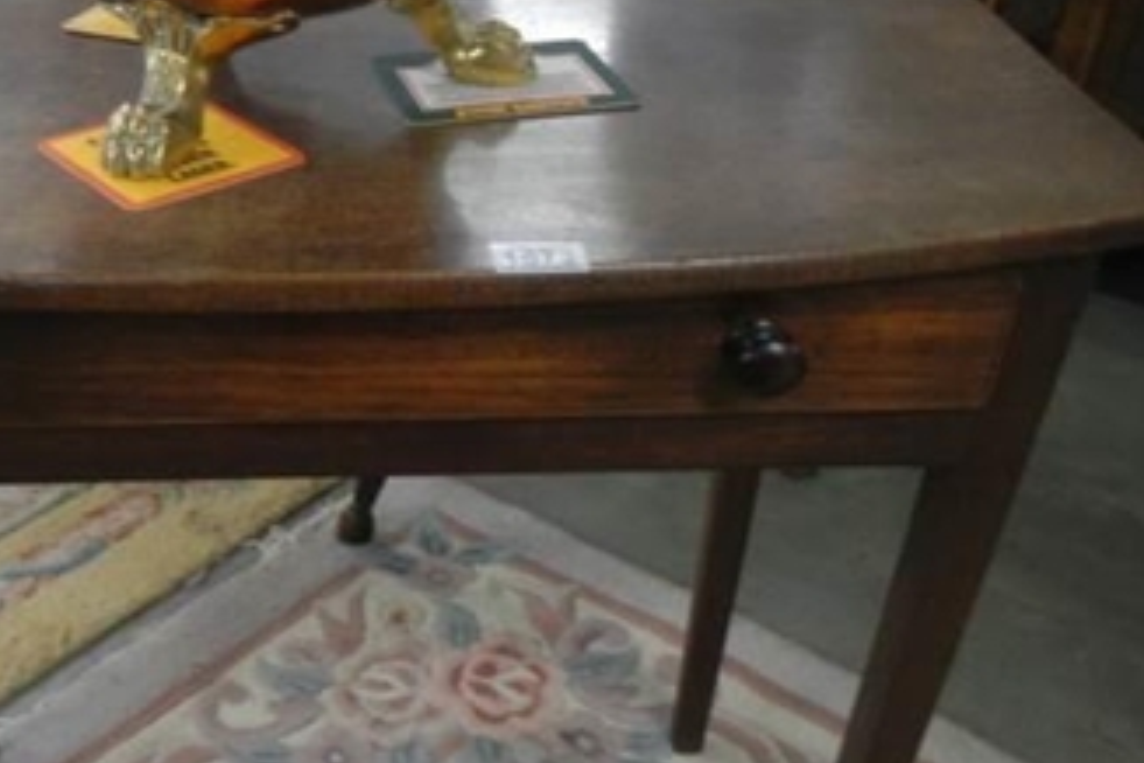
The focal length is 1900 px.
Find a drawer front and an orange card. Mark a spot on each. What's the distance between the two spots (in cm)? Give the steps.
Drawer front: at (316, 362), depth ≈ 98.0 cm
Orange card: at (194, 176), depth ≈ 101.4 cm
Difference in the image plane ≈ 12.1 cm
Depth difference = 101.4 − 98.0 = 3.4 cm
Straight-line distance = √(difference in the image plane² + depth difference²) = √(12.1² + 3.4²) = 12.6 cm
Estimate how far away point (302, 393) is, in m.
0.990
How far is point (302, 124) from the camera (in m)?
1.067
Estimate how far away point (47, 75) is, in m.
1.117
